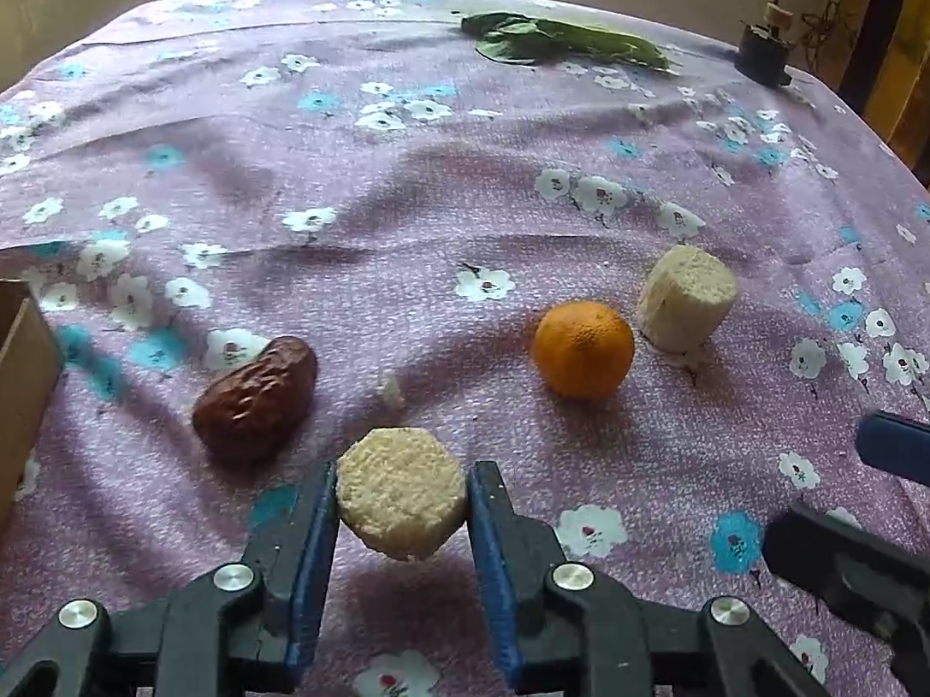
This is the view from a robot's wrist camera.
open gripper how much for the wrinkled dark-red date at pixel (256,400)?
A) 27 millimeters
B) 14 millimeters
A

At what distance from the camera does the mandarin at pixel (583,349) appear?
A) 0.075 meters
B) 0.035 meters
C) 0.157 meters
C

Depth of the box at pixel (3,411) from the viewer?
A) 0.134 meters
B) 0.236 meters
A

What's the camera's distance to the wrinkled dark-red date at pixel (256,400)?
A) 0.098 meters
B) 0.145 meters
B

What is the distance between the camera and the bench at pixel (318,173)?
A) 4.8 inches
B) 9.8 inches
B

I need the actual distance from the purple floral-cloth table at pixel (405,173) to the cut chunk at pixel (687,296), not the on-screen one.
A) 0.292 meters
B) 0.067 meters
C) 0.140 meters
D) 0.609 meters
C

